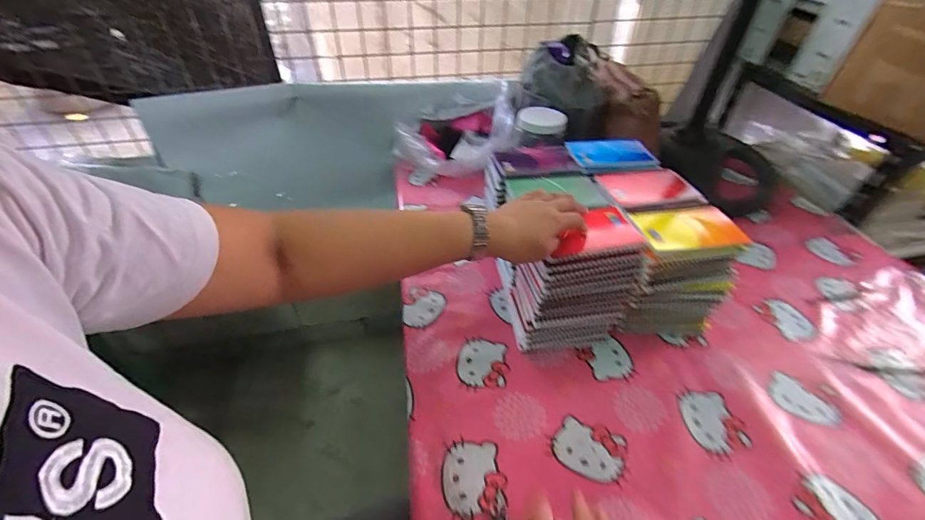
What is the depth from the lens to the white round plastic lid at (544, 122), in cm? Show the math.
Edges: (516, 117), (567, 124)
Actual size across the line of sight ≈ 10.8 cm
Size in the image = √((567 − 516)² + (124 − 117)²) = 51 px
Focal length ≈ 410 px
Distance = focal length × actual size ÷ size in the image = 410 × 10.8 ÷ 51 = 86.8 cm
